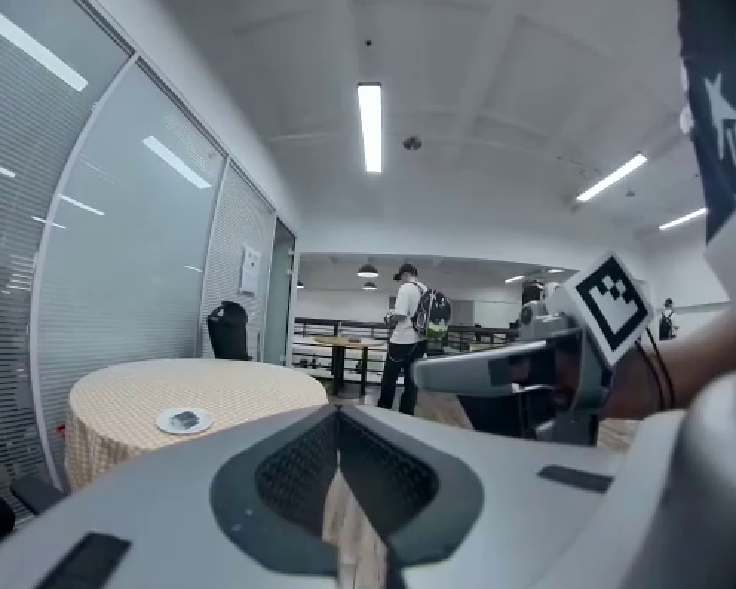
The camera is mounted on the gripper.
Say the depth of the plate at <186, 422>. In cm, please. Answer in a sentence. Answer: The plate at <186, 422> sits about 39 cm away.
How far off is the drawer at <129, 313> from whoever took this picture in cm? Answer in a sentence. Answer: I can't spot any drawer.
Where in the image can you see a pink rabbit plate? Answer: There isn't a pink rabbit plate in this view.
